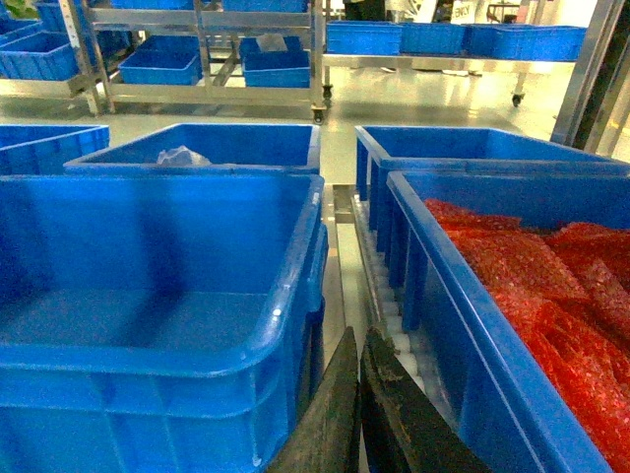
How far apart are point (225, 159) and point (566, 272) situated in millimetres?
789

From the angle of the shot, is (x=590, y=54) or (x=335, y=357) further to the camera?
(x=590, y=54)

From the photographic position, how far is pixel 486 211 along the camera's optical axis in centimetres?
56.0

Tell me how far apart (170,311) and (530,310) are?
1.331ft

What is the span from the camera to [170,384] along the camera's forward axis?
17.1cm

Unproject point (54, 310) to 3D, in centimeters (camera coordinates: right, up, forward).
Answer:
(-34.5, -8.6, 50.2)

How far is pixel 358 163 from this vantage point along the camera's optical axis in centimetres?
91.5

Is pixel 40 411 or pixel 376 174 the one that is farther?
pixel 376 174

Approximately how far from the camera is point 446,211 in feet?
1.668

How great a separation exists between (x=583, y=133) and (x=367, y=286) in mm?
557

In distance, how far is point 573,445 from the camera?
147 millimetres

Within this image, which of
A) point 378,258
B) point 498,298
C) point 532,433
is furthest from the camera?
point 378,258

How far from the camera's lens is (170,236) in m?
0.499

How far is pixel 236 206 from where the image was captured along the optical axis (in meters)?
0.475

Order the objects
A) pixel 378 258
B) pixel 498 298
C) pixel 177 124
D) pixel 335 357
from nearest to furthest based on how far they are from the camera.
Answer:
pixel 335 357 < pixel 498 298 < pixel 378 258 < pixel 177 124

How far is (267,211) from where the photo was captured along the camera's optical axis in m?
0.474

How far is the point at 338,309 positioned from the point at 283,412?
0.947ft

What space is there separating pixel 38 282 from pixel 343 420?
2.028 ft

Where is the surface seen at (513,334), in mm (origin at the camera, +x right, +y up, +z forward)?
(100, -48, 206)

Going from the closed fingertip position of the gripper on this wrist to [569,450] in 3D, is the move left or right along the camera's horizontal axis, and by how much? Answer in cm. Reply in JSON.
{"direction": "right", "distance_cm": 8.3}

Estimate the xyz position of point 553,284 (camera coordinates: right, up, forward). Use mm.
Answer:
(233, -41, 397)

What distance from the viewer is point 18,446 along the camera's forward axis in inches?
7.67

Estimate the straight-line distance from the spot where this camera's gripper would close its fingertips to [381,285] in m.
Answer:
0.502

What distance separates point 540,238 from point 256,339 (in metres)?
0.417

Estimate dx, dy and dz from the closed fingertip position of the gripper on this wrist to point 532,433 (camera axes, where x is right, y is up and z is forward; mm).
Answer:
(76, -54, 59)

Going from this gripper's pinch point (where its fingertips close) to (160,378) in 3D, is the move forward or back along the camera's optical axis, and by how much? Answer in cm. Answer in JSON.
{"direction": "forward", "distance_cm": 6.8}

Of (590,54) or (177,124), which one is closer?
(590,54)
